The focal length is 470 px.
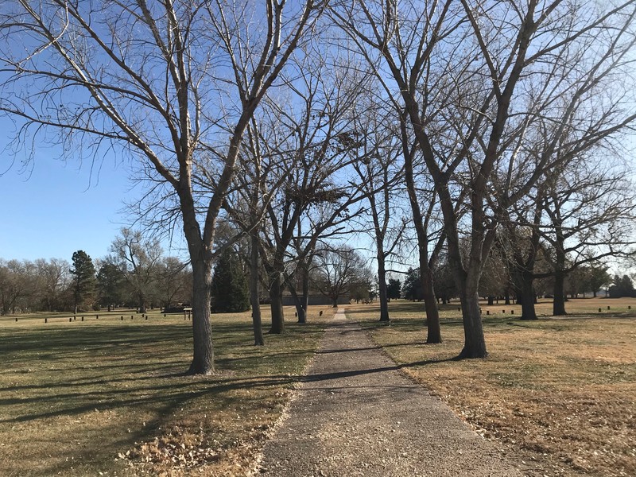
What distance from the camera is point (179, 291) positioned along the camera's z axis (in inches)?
2756

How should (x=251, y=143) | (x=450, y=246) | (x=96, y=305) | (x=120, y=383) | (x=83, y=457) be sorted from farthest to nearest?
(x=96, y=305) > (x=251, y=143) > (x=450, y=246) > (x=120, y=383) > (x=83, y=457)

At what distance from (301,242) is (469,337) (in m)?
8.71

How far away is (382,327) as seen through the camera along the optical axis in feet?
81.9

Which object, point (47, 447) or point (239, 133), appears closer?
point (47, 447)

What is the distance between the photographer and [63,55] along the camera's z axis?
894 centimetres

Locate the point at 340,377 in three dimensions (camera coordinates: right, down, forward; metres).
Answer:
(0.48, 2.91, 9.79)

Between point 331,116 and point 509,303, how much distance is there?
68.6m

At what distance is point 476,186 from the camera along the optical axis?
10.9 meters

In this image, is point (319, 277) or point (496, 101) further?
point (319, 277)

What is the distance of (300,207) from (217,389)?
7.49 meters

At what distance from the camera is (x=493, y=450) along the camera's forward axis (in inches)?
195

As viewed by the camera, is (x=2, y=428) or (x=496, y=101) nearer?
(x=2, y=428)

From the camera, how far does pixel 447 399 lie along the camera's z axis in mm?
7398

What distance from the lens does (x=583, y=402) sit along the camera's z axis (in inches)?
276

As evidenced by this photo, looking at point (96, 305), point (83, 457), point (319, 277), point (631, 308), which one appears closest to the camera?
point (83, 457)

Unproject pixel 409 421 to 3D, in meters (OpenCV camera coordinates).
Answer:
(1.21, 2.41, 6.14)

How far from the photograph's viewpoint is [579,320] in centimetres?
2845

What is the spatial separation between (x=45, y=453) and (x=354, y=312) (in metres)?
46.1

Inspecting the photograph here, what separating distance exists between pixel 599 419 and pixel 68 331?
1099 inches

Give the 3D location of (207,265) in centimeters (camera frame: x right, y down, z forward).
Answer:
(-240, 60, 1019)

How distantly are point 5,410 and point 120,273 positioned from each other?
71.6m

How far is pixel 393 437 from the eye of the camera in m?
5.43
